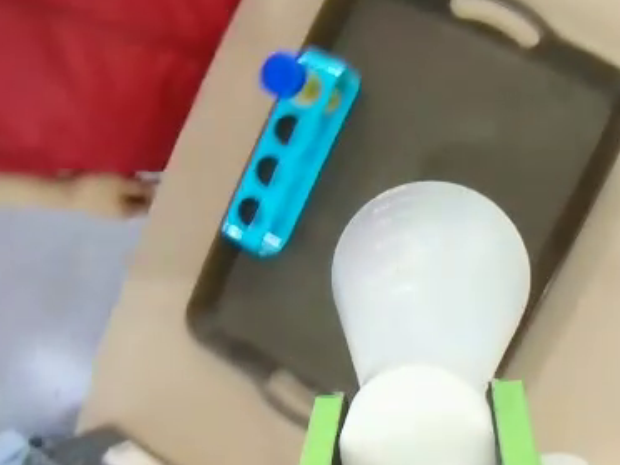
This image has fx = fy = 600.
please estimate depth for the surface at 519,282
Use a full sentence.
The distance between the lens and the surface at 519,282 is 211 mm.
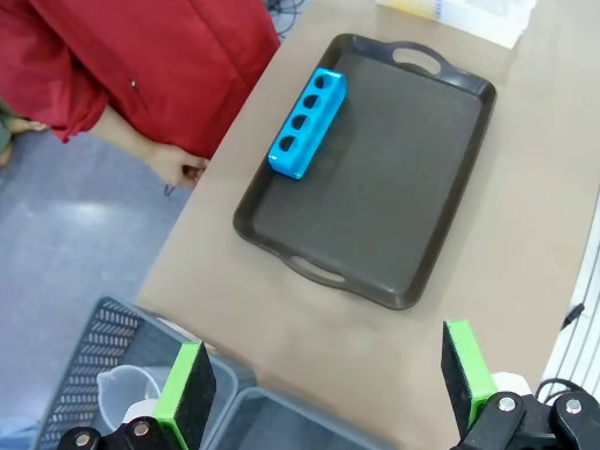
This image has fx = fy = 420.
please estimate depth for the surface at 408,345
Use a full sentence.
The distance between the lens and the surface at 408,345 is 545 mm.
